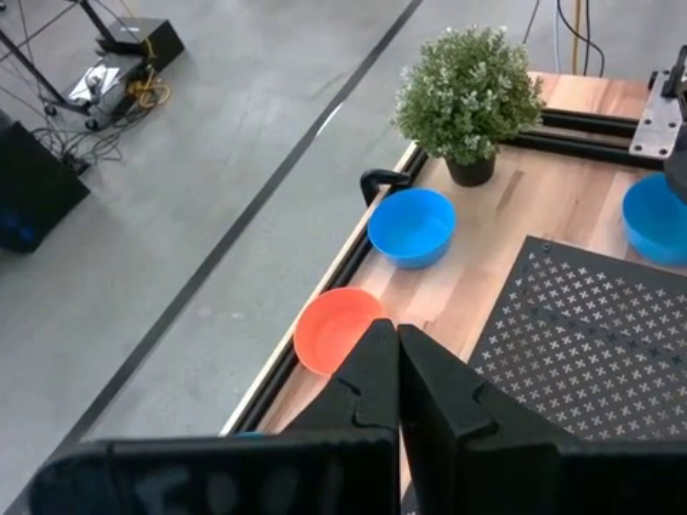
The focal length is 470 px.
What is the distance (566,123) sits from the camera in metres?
0.70

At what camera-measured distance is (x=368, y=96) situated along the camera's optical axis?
7.651 feet

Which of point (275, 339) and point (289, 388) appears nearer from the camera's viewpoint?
point (289, 388)

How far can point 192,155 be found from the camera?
245.8 cm

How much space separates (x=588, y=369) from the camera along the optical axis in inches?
14.57

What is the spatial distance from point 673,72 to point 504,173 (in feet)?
0.86

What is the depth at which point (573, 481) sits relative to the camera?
0.119 ft

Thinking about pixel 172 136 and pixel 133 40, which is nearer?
pixel 172 136

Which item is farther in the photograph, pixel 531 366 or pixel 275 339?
pixel 275 339

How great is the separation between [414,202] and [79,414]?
1634 mm

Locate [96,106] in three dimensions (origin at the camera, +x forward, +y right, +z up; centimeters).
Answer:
(275.2, -144.5, 88.4)

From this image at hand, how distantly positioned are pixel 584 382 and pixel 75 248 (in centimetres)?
244.3

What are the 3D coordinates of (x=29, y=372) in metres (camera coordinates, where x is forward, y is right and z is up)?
(1.907, -1.278, -0.470)

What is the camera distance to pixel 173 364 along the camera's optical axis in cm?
171.5

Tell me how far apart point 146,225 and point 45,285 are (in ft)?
1.77

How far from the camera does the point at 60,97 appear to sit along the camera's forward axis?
2.83m

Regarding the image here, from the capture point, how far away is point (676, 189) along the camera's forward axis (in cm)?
44.5
